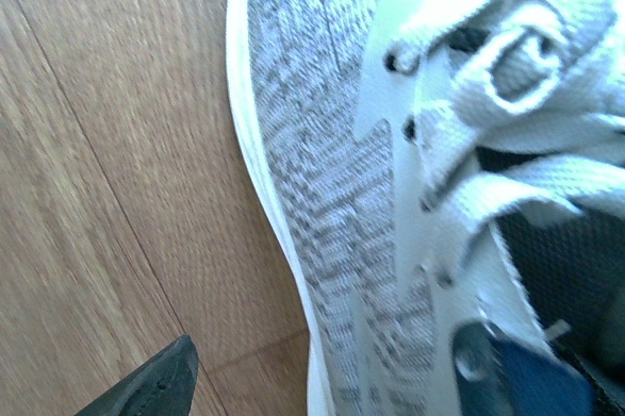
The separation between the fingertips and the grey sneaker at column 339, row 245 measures 2.6cm.
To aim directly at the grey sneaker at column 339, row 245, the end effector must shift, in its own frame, up.
